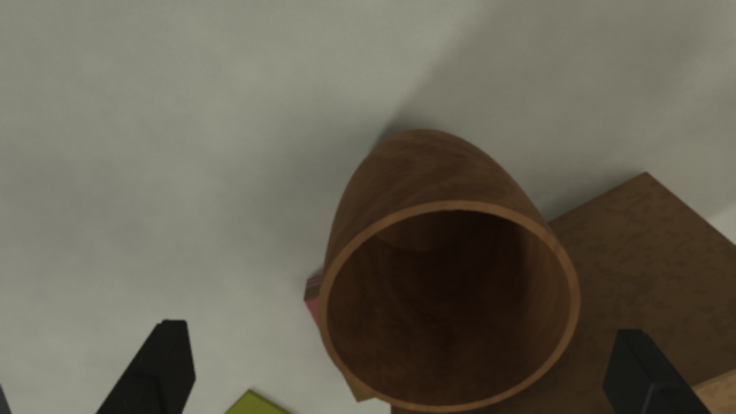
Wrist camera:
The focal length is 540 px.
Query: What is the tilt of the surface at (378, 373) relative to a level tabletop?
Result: ~90 deg
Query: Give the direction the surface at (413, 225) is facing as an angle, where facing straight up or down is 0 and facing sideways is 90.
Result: ~0 deg
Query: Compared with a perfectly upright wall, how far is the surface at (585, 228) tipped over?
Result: ~0 deg
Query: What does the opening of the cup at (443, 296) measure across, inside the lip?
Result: ~70 millimeters
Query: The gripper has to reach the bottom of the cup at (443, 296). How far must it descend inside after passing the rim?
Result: ~83 millimeters
